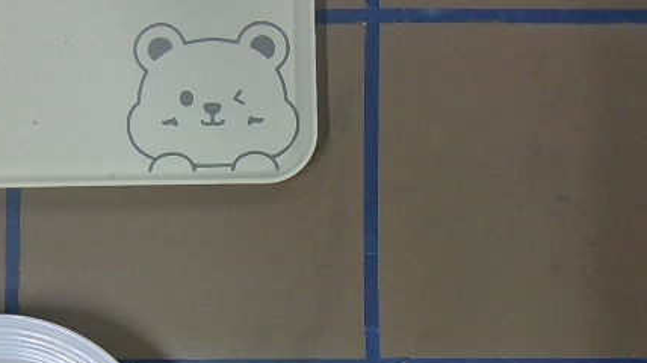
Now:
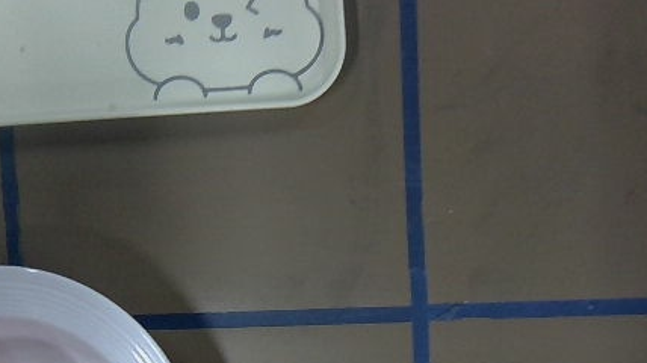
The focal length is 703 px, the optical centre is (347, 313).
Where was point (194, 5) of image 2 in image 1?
[189, 93]
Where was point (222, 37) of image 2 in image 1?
[212, 121]
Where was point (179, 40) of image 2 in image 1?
[174, 122]
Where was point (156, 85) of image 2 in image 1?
[151, 159]
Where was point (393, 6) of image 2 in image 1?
[358, 105]
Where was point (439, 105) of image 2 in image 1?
[394, 188]
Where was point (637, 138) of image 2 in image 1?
[558, 223]
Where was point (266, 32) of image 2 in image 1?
[250, 120]
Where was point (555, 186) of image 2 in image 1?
[491, 261]
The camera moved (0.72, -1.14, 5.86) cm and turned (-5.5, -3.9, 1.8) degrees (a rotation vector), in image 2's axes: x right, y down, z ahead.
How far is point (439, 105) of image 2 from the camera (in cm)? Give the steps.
Match in image 1: (394, 188)
Lens distortion: small
Corrected for the turn = (394, 188) rotated by (5.5, 3.9, -1.8) degrees = (439, 114)
Disparity in y = 114 − 105 = 9 px, too small to triangulate
Depth ≈ 41.0 cm
